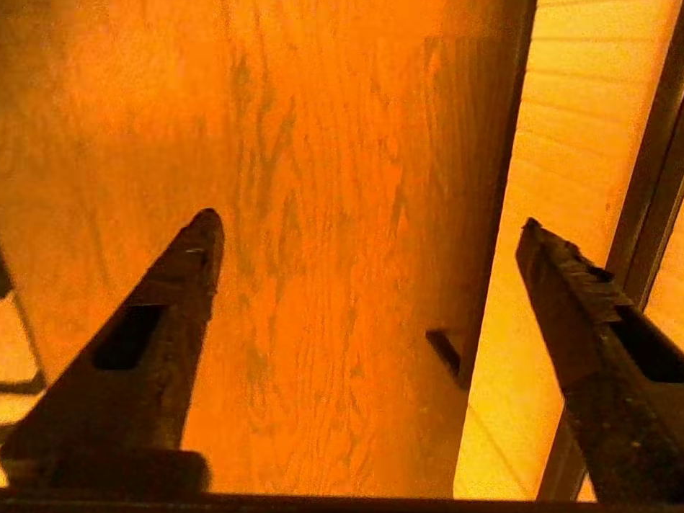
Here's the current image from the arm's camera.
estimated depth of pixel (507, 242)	38.5 cm
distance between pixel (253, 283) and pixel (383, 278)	14.8 cm
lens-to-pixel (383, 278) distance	53.5 cm
